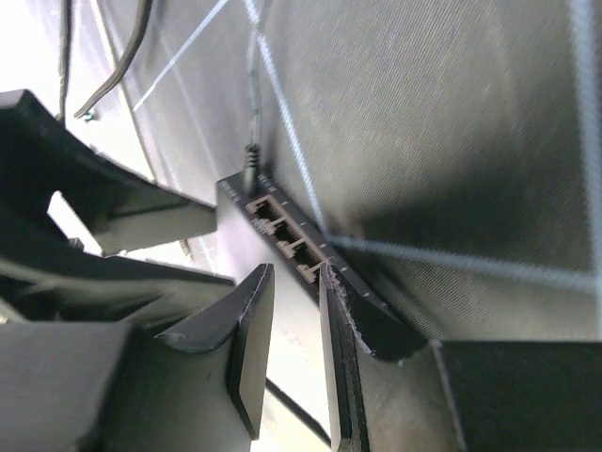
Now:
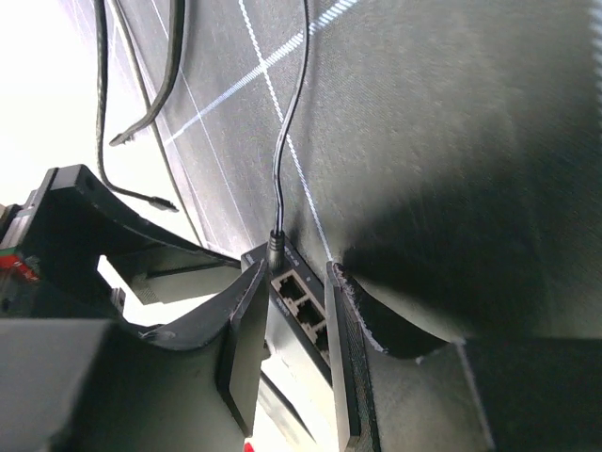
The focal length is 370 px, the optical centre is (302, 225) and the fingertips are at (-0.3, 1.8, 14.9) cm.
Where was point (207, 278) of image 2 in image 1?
[174, 221]
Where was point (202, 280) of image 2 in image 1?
[169, 223]
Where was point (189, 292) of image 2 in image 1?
[155, 238]
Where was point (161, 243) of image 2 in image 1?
[121, 180]
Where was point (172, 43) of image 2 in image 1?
out of view
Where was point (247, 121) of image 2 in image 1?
[224, 48]
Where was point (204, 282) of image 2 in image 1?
[171, 226]
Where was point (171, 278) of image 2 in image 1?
[135, 220]
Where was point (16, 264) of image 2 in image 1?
out of view
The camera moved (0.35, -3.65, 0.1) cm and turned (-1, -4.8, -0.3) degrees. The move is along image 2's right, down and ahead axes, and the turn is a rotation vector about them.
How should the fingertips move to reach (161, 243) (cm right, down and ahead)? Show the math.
Match in image 1: (121, 180)
Lens distortion: small
With the camera's turn undone = (121, 180) rotated by (1, 4.8, 0.3) degrees = (158, 174)
Shift in y = 174 - 243 = -69 px
Pixels from centre = 174 - 225 = -51 px
Depth = (focal length * move down - pixels from centre * move ahead) / shift = (370 * (-3.65) - (-51) * 0.1) / (-69) = (-1350.5 - (-5.1)) / (-69) = -1345.4 / (-69) = 19.5 cm
Right of the camera = (x - centre x) * depth / focal length = (161 - 302) * 19.5 / 370 = -7.4 cm
Down from the camera = (y - centre y) * depth / focal length = (243 - 225) * 19.5 / 370 = 0.9 cm
Offset = (right, down, depth) - fingertips = (-7.4, 0.9, 19.5) - (-0.3, 1.8, 14.9) = (-7.1, -0.9, 4.6) cm
Is that point where the fingertips would close? no
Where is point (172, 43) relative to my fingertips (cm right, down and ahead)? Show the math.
Match in image 1: out of view, so can't triangulate
Depth ~ 18.5 cm
Right of the camera = (x - centre x) * depth / focal length = (172 - 302) * 18.5 / 370 = -6.5 cm
Down from the camera = (y - centre y) * depth / focal length = (43 - 225) * 18.5 / 370 = -9.1 cm
Offset = (right, down, depth) - fingertips = (-6.5, -9.1, 18.5) - (-0.3, 1.8, 14.9) = (-6.2, -10.9, 3.6) cm
Is that point where the fingertips would close? no
